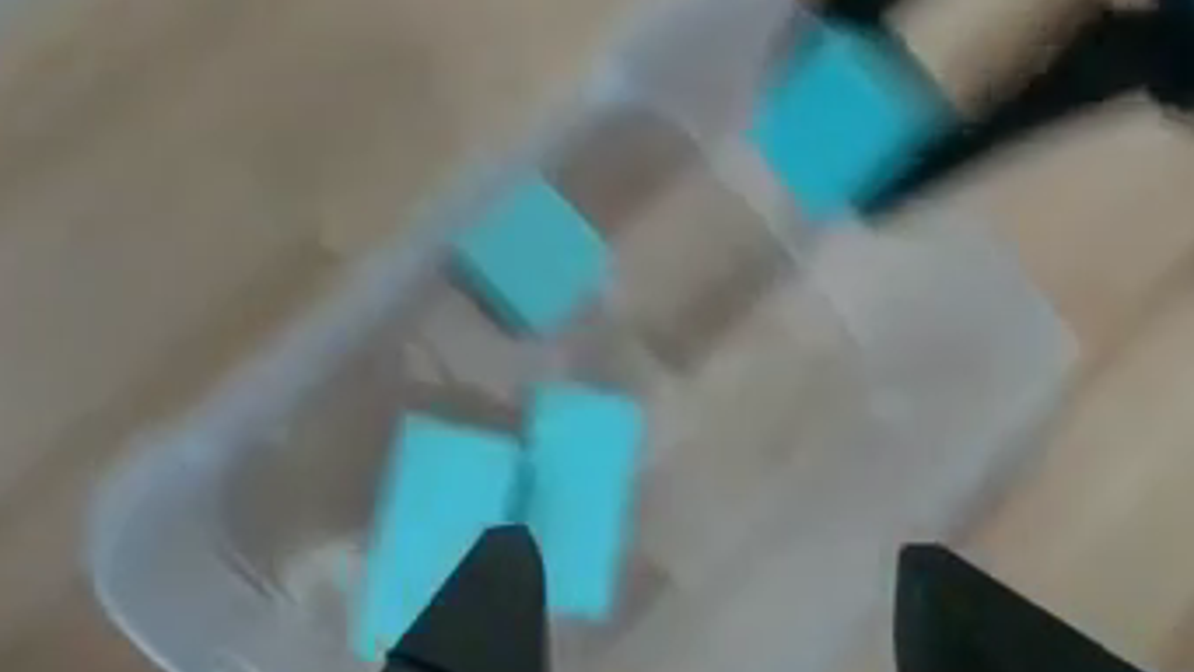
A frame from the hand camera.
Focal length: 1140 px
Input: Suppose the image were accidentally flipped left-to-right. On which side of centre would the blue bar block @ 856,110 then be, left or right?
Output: left
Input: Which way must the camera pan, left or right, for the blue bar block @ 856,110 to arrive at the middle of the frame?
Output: right
